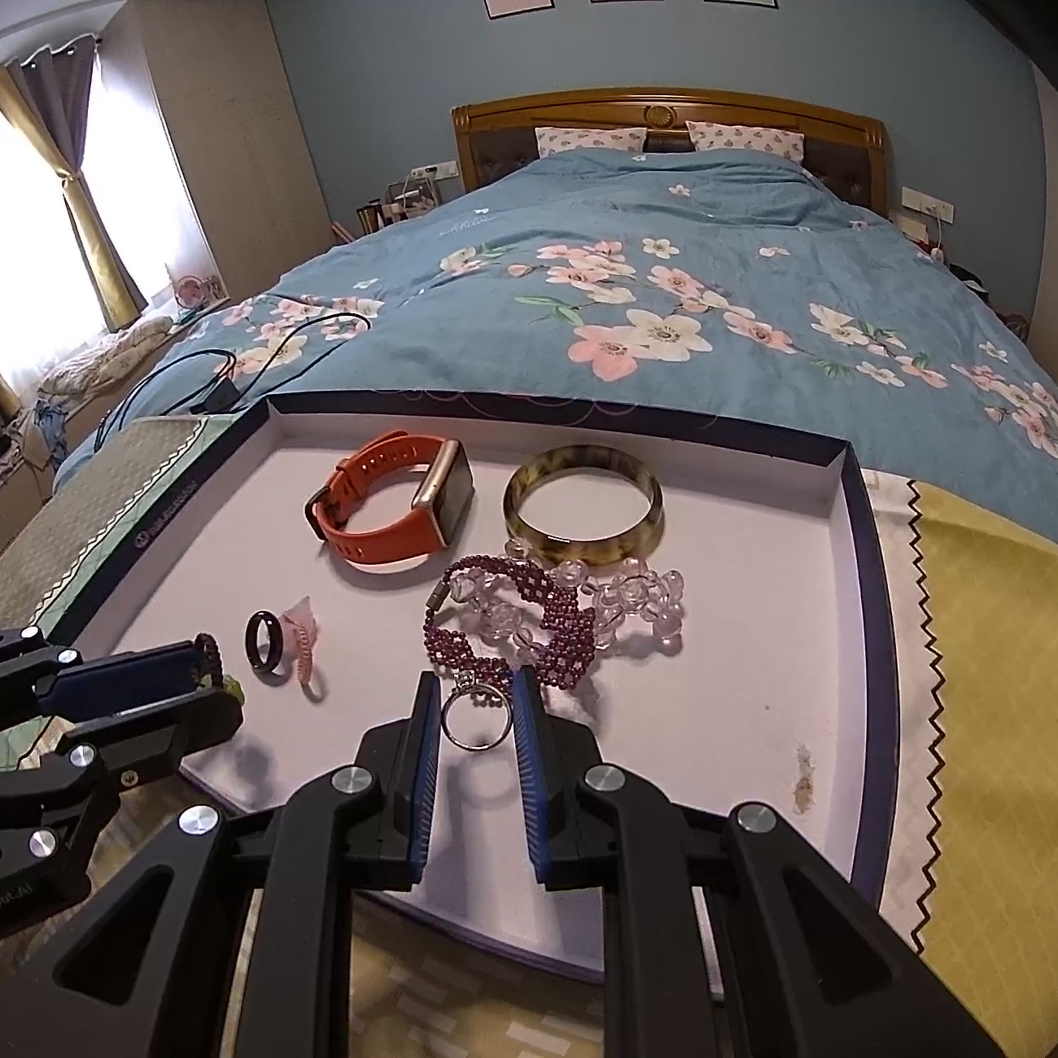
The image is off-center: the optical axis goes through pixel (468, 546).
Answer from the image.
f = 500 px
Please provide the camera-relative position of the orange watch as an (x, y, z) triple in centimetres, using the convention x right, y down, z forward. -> (-1.2, -2.1, 18.2)
